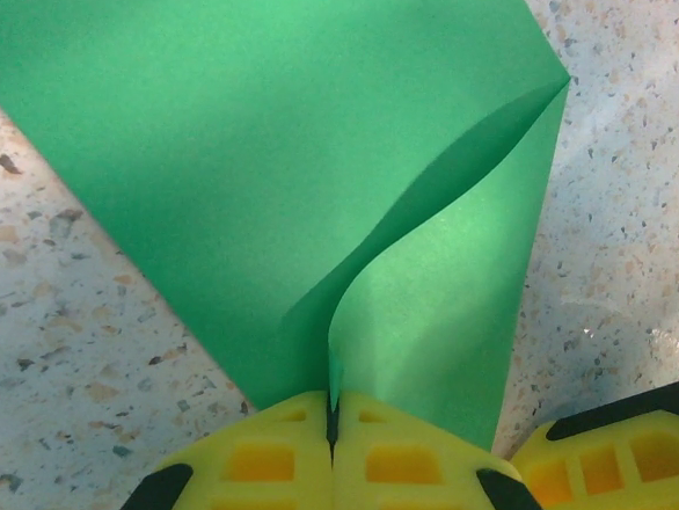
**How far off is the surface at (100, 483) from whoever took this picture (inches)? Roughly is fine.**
Around 3 inches.

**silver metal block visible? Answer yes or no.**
No.

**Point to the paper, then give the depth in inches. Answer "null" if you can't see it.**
(282, 147), 3 inches

